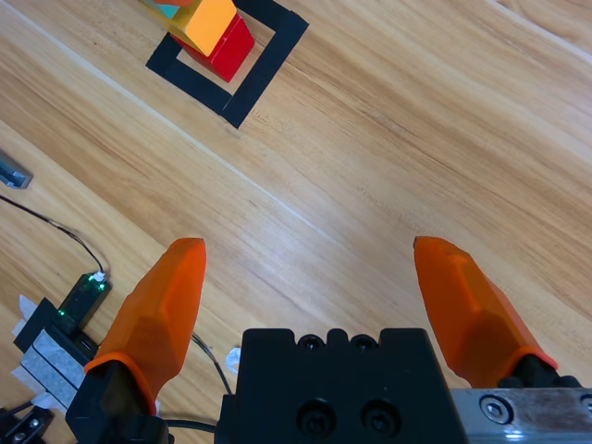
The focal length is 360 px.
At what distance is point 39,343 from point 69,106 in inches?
8.32

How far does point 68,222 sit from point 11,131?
10.3cm

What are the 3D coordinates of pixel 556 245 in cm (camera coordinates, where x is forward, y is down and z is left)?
(26.9, 1.2, -19.5)

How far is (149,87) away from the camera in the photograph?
312 millimetres

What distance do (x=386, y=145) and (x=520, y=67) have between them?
0.371ft

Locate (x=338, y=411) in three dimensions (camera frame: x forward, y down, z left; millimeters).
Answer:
(67, 33, -8)

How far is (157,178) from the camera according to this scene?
12.34 inches

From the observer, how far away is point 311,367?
7.5 centimetres

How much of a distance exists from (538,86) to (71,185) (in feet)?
1.29

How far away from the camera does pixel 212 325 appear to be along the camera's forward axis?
12.20 inches

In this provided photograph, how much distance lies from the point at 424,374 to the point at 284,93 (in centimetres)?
26.5

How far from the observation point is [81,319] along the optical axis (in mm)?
313

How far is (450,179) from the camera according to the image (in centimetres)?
27.9

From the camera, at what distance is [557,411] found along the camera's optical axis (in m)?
0.07

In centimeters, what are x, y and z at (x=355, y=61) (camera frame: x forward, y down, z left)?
(28.6, -13.3, -4.7)

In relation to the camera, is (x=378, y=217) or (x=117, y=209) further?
(x=117, y=209)

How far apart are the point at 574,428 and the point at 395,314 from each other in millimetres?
220

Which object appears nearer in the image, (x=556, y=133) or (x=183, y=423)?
(x=556, y=133)

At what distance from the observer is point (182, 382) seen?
0.32 m

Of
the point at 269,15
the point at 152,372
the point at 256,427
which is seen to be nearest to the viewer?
the point at 256,427

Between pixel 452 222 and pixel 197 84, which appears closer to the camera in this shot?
pixel 452 222

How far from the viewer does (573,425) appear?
7.1cm

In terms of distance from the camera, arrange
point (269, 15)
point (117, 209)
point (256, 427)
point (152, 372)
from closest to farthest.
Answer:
point (256, 427), point (152, 372), point (269, 15), point (117, 209)
